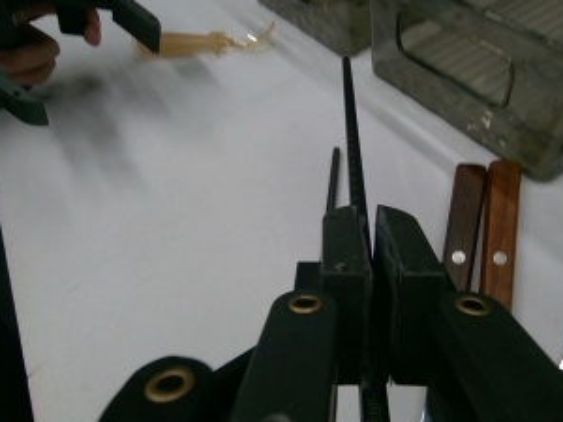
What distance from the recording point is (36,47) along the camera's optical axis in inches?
12.47

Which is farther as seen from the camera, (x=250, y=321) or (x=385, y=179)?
(x=385, y=179)

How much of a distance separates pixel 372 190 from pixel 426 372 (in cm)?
16.2

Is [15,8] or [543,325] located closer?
[543,325]

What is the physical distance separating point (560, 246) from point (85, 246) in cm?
25.8

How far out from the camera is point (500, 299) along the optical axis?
0.541 feet

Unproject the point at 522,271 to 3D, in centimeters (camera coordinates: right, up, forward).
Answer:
(11.2, -2.8, 17.9)

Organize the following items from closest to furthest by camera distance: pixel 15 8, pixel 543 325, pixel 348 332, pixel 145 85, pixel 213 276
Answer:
1. pixel 348 332
2. pixel 543 325
3. pixel 213 276
4. pixel 15 8
5. pixel 145 85

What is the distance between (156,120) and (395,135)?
0.581ft

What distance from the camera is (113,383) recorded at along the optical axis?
196mm

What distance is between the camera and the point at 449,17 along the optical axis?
0.644ft

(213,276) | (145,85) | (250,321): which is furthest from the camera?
(145,85)

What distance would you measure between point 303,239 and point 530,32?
0.467 feet

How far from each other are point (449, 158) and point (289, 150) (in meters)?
0.098

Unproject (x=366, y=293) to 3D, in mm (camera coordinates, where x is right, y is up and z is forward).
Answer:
(15, -15, 72)

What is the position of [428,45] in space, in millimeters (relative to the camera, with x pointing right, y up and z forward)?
(107, 120, 284)

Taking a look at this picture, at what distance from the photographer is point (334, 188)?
0.764ft

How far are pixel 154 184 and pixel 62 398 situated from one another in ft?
0.421

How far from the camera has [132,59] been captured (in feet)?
1.251

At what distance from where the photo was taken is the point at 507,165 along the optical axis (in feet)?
0.660

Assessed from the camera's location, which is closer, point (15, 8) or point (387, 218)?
point (387, 218)

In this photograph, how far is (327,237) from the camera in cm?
8.5

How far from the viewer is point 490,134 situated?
0.214 m
